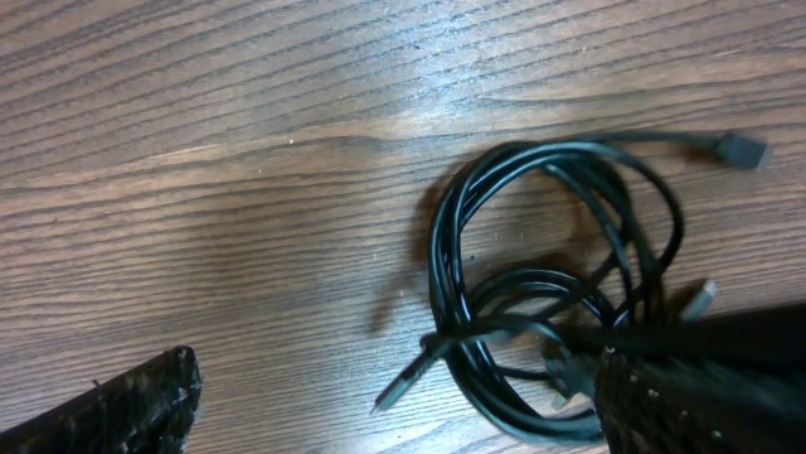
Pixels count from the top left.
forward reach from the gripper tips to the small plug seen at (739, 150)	0.126 m
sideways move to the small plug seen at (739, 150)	right 0.166 m
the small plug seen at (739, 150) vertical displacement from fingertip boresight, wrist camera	up 0.018 m
